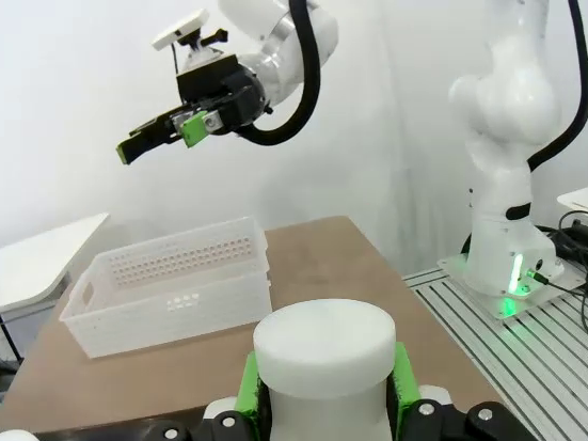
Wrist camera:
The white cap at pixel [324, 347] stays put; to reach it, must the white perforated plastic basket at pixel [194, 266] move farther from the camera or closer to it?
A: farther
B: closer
B
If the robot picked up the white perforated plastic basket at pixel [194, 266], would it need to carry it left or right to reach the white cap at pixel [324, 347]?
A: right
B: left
A
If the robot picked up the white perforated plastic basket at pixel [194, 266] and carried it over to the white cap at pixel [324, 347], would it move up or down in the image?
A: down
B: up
A
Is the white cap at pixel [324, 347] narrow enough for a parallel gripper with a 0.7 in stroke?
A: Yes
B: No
B
